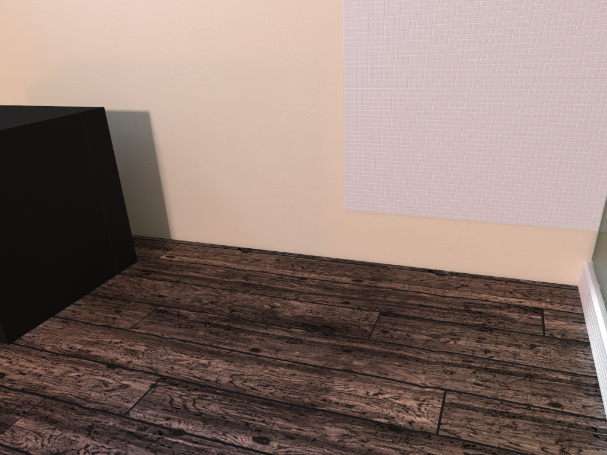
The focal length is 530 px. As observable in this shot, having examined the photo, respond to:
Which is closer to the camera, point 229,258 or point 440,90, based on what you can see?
point 440,90

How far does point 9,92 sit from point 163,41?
1.06 meters

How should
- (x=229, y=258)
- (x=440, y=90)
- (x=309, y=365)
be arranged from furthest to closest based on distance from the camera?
(x=229, y=258)
(x=440, y=90)
(x=309, y=365)

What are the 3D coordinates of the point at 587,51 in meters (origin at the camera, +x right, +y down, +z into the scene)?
(1.02, -0.71, 1.88)

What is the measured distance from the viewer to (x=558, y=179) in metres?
2.09

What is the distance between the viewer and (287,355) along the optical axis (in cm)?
188

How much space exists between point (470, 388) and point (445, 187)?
0.92 meters

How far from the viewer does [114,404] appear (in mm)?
1671

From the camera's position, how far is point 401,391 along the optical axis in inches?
66.1

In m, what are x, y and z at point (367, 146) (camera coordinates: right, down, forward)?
(0.28, -0.45, 2.31)

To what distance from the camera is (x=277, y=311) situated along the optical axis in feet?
7.07

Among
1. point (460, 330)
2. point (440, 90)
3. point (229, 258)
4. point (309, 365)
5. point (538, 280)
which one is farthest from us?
point (229, 258)

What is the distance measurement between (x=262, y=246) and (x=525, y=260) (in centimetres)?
127

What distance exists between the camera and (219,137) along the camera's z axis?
2.55 metres

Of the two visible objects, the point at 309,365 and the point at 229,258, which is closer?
the point at 309,365

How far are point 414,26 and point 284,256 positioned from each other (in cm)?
122

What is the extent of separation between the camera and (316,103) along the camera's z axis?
231 centimetres

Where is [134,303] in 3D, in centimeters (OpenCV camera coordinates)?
(-73, 24, 226)

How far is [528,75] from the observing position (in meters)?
1.98

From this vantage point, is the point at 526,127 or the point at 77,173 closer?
the point at 526,127

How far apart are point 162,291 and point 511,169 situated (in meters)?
1.59

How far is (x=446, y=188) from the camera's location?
89.3 inches

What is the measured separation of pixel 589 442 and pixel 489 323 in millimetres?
620
